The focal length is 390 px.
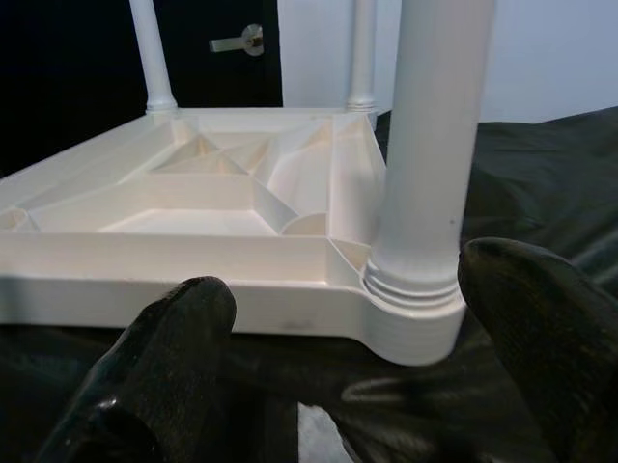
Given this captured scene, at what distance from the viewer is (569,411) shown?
6.3 centimetres

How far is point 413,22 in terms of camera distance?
0.141 meters

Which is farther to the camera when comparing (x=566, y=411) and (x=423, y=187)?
(x=423, y=187)

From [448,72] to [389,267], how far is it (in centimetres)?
8.2

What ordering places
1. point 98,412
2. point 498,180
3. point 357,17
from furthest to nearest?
point 357,17 > point 498,180 > point 98,412

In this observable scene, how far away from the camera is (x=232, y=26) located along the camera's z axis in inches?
33.09

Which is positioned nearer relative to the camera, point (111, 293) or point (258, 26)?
point (111, 293)

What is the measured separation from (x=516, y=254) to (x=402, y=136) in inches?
3.48

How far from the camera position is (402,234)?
0.561 ft

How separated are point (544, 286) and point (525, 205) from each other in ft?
1.085

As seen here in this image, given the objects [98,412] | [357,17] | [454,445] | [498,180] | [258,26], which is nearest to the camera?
[98,412]

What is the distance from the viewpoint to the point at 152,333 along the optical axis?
70 mm

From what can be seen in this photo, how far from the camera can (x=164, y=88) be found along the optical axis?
599mm

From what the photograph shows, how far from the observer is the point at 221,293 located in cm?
9.8

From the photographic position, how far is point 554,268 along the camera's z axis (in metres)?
0.074

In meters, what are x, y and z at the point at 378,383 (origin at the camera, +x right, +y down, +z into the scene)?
(0.030, 0.070, 0.177)

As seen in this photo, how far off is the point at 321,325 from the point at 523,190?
0.297m

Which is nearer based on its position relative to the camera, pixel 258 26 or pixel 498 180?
pixel 498 180

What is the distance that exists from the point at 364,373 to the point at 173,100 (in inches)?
22.20

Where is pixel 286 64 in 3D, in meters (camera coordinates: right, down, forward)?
(-0.047, -0.319, 0.763)

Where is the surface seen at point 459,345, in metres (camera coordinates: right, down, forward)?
(0.075, 0.060, 0.200)

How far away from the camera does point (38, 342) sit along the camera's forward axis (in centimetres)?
20.4
